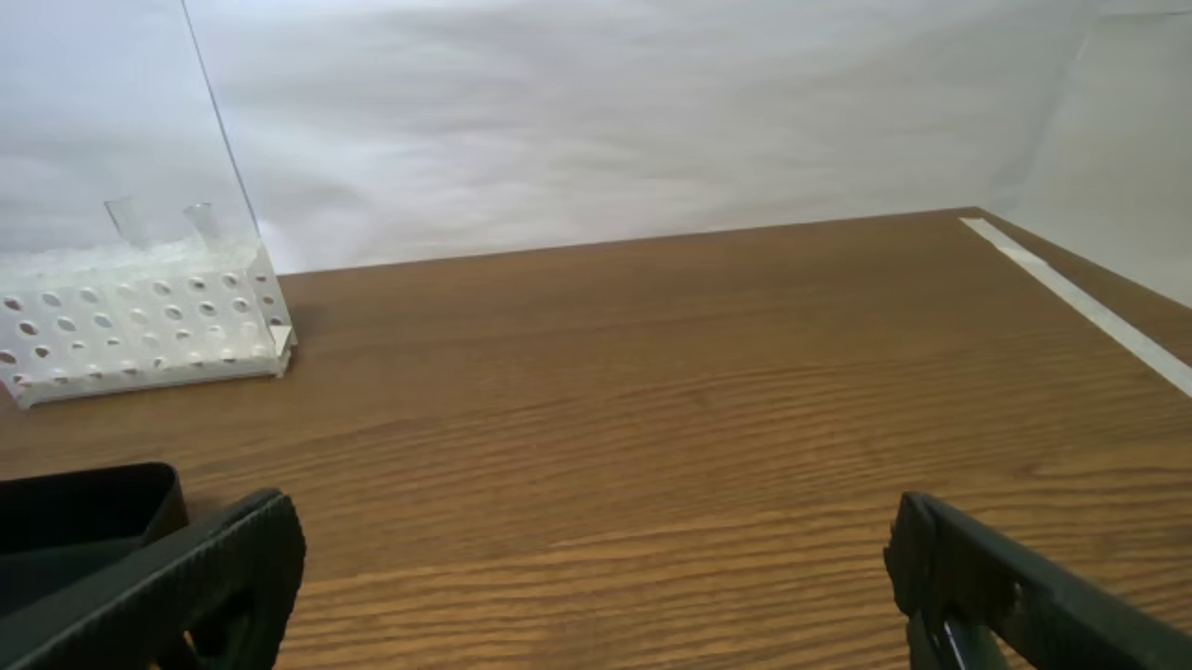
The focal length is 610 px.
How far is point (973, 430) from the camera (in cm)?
37.4
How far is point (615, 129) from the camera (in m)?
0.584
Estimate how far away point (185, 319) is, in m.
0.418
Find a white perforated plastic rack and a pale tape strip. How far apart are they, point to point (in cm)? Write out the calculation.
White perforated plastic rack: pixel (151, 315), depth ≈ 41.3 cm
Pale tape strip: pixel (1151, 354), depth ≈ 43.7 cm
Difference across the image ≈ 70.8 cm
Depth difference = 43.7 - 41.3 = 2.4 cm
Total distance = √(difference across the image² + depth difference²) = √(70.8² + 2.4²) = 70.8 cm
